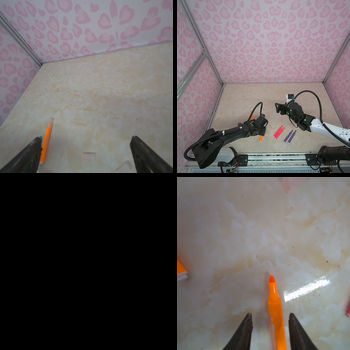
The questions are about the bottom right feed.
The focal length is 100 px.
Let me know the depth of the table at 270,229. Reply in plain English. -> The table at 270,229 sits 4.3in from the camera.
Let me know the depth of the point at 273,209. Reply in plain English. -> The point at 273,209 sits 4.2in from the camera.
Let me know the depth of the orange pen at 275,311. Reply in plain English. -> The orange pen at 275,311 sits 4.0in from the camera.
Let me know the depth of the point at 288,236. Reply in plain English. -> The point at 288,236 sits 4.3in from the camera.
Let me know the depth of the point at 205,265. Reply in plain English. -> The point at 205,265 sits 4.3in from the camera.
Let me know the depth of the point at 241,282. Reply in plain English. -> The point at 241,282 sits 4.4in from the camera.
